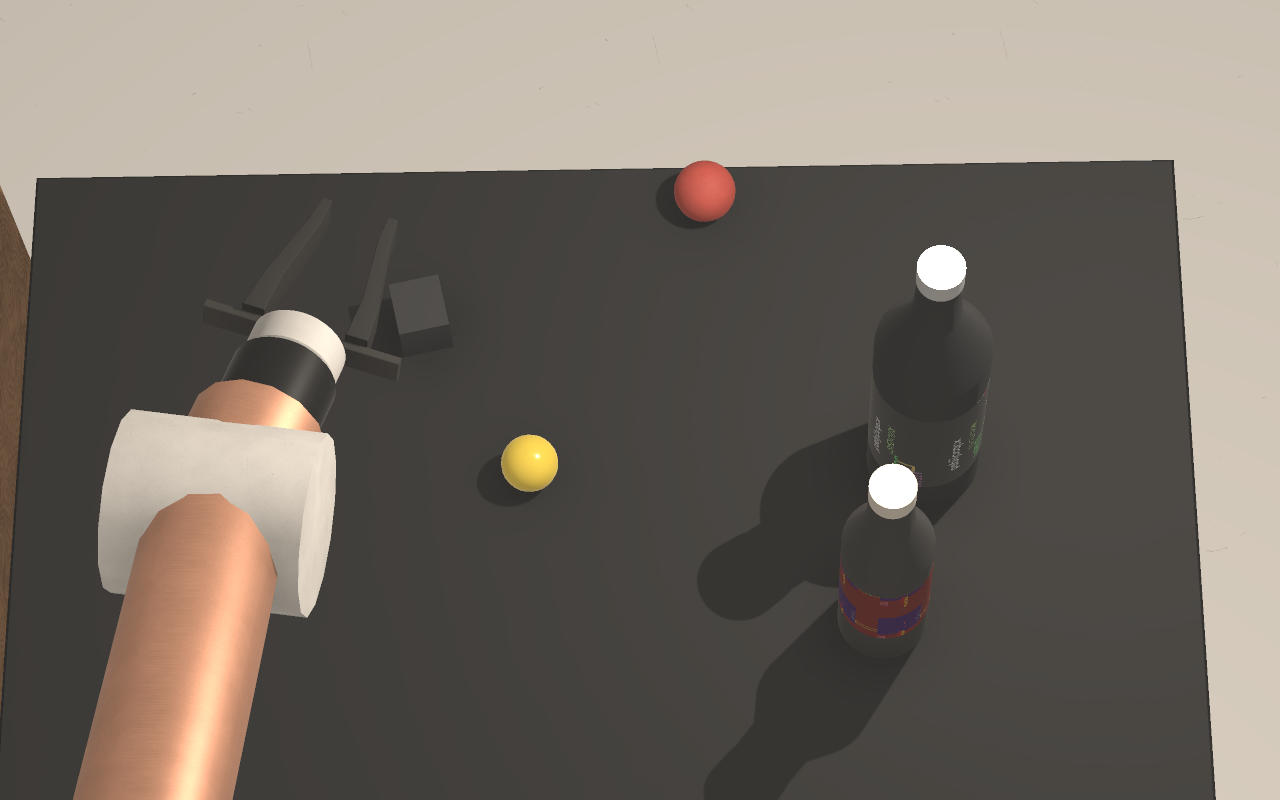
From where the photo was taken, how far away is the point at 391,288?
2.604 meters

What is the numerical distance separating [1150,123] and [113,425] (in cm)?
142.1

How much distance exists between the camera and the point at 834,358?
8.578ft

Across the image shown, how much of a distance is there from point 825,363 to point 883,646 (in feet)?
0.720

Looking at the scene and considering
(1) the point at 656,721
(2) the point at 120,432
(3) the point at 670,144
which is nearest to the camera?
(2) the point at 120,432

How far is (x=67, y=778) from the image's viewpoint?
2510mm

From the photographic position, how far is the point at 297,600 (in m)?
2.180

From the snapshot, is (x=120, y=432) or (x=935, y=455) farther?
(x=935, y=455)

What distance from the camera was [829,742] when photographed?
250.4 cm

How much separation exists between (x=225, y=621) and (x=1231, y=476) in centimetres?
166.7

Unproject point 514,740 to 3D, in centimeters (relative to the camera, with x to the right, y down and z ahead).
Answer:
(-8.3, 22.5, 251.1)

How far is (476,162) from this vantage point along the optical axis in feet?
12.168

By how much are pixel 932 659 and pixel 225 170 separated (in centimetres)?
138.9

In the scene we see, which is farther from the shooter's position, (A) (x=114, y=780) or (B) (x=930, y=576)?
(B) (x=930, y=576)

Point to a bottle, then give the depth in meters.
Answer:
(886, 567), 2.387 meters

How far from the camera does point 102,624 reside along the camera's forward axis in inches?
100.50

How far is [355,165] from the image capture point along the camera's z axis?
3711 millimetres

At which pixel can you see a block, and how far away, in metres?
[421, 315], 2.595 metres

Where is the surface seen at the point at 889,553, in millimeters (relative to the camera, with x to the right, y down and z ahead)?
(156, 96, 2377)
